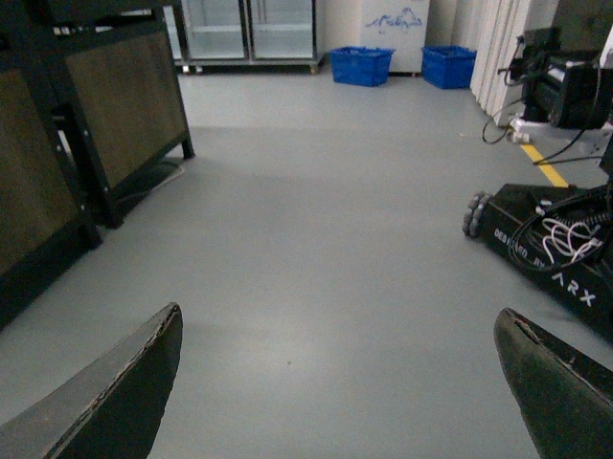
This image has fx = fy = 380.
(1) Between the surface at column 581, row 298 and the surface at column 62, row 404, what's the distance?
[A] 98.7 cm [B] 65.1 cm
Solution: A
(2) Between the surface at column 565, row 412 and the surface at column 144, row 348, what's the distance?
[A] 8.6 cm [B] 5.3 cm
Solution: A
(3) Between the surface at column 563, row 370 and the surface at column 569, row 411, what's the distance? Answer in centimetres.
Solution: 0.8 cm
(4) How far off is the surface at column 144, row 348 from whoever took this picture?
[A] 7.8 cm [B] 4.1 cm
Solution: A
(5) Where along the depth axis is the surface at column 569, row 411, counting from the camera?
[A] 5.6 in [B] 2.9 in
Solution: B
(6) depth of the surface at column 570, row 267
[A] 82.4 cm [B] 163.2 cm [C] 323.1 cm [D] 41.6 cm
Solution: A
